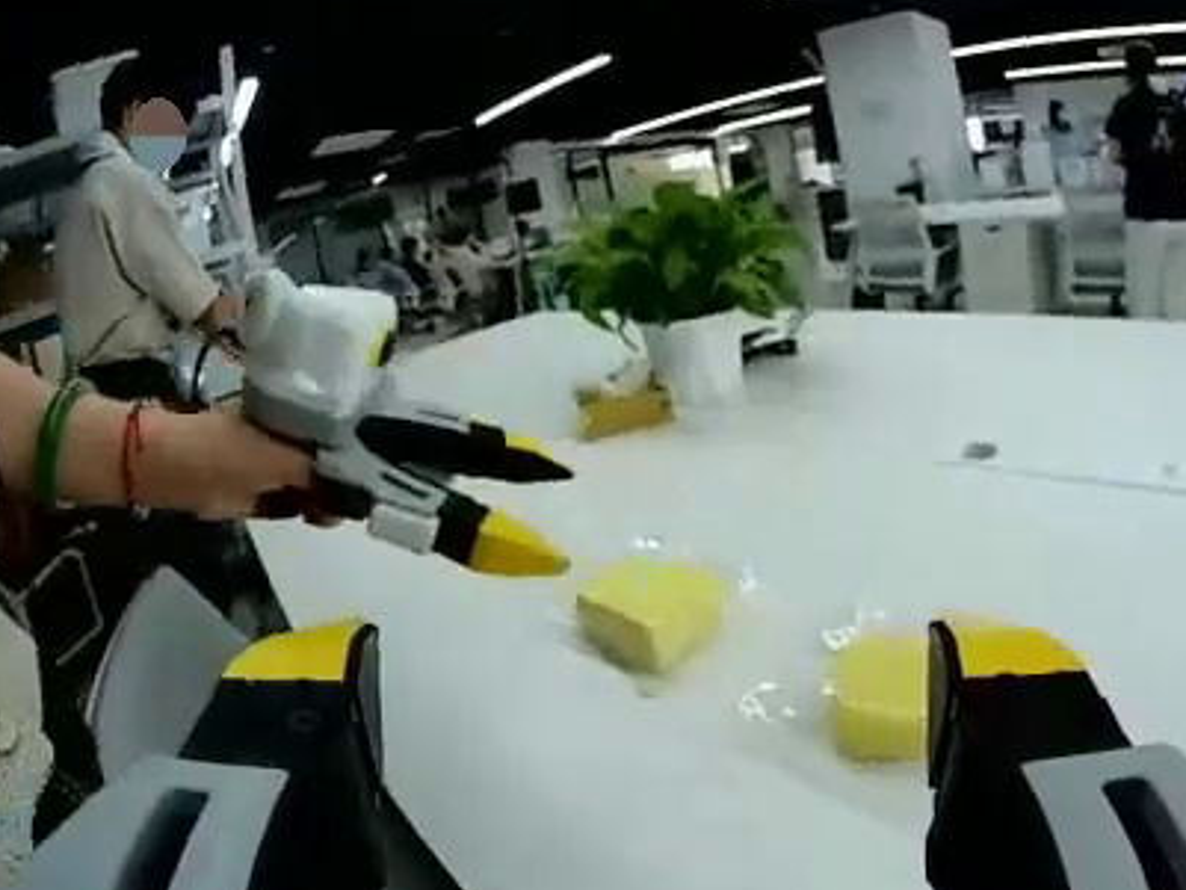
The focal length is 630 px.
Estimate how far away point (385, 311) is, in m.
0.290
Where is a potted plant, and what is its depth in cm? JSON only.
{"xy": [678, 264], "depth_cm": 81.1}
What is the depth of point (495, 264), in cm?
549.5
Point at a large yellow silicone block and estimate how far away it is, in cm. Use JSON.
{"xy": [879, 669], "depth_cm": 30.3}
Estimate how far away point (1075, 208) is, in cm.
257.5
